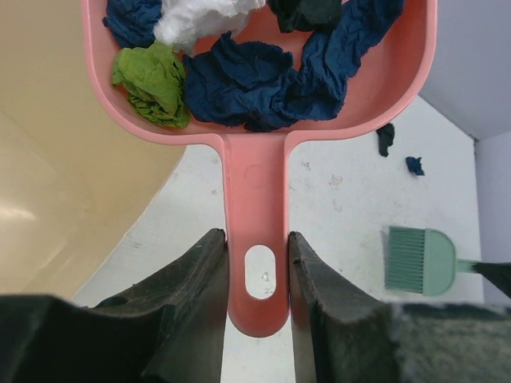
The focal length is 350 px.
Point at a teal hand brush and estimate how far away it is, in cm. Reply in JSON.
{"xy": [424, 265], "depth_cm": 61.4}
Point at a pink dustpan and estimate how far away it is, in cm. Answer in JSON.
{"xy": [384, 87], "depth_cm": 14.6}
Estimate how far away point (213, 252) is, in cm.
11.1
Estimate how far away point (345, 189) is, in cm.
64.0
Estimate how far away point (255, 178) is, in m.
0.137
